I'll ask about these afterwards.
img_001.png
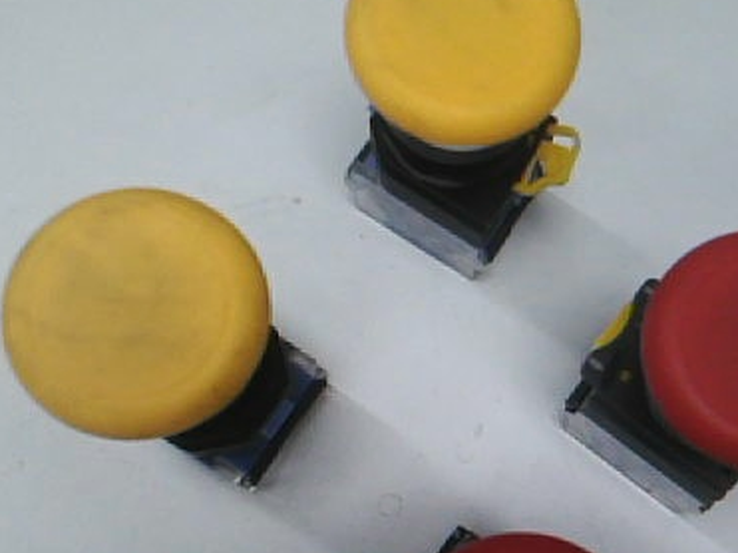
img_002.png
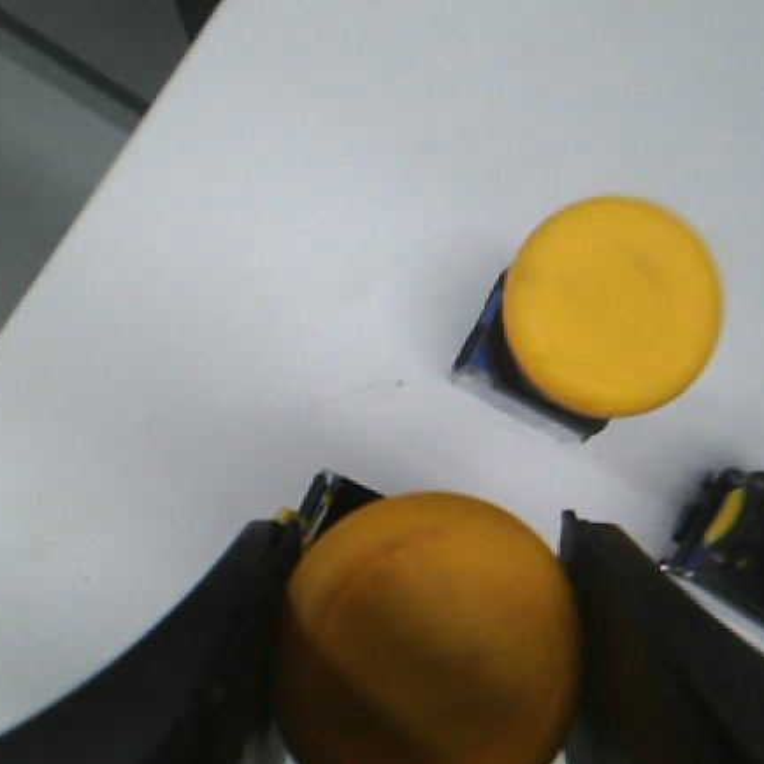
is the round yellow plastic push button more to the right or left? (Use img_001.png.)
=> left
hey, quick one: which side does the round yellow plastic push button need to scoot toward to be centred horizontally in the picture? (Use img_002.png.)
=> left
